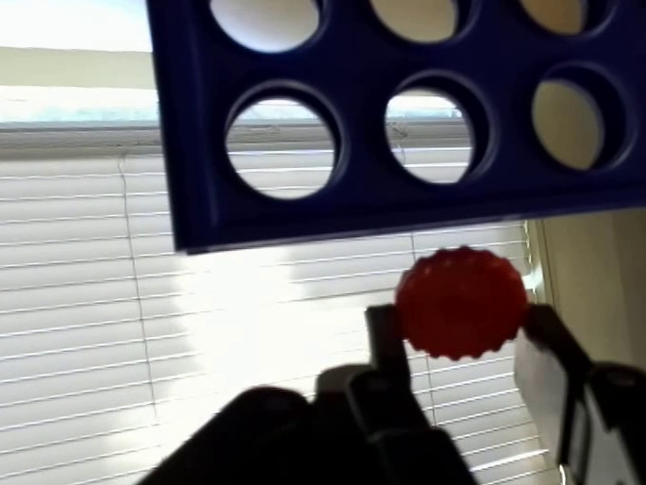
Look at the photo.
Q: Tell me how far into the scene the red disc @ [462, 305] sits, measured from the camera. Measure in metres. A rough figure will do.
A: 0.15
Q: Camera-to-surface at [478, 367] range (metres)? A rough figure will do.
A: 0.85
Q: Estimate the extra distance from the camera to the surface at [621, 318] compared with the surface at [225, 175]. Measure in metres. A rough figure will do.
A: 0.73
